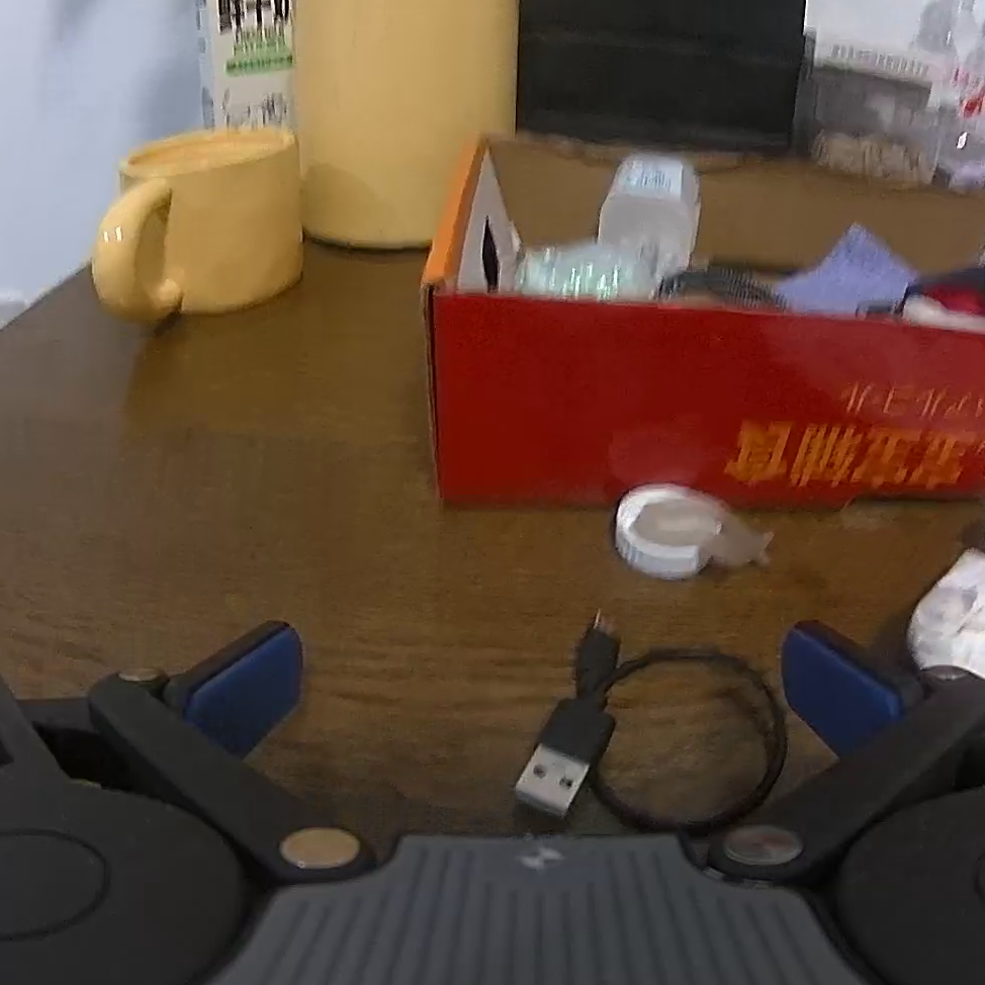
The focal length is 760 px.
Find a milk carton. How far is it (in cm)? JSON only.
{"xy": [250, 28], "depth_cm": 43.5}
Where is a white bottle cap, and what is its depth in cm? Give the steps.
Location: (664, 530)
Opposite edges: (614, 518), (765, 556)
Size in pixels = sqrt((765 - 614)^2 + (556 - 518)^2) = 156 px
Physical size: about 4.5 cm
Depth = focal length * physical size / size in pixels = 760 * 4.5 / 156 = 21.9 cm
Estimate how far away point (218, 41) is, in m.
0.43
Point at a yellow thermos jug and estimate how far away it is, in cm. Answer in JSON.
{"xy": [406, 39], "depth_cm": 36.4}
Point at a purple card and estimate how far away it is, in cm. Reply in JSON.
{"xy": [842, 272], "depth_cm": 40.3}
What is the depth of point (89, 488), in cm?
22.7
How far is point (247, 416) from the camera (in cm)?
26.9
